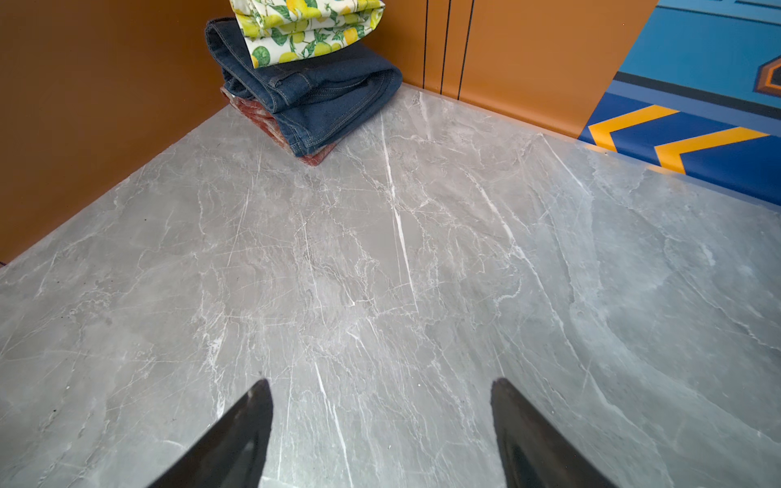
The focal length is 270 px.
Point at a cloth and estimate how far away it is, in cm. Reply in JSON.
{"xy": [289, 29], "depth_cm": 31.5}
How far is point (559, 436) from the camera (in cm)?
6.7
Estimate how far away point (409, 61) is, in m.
0.507
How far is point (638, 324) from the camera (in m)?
0.265
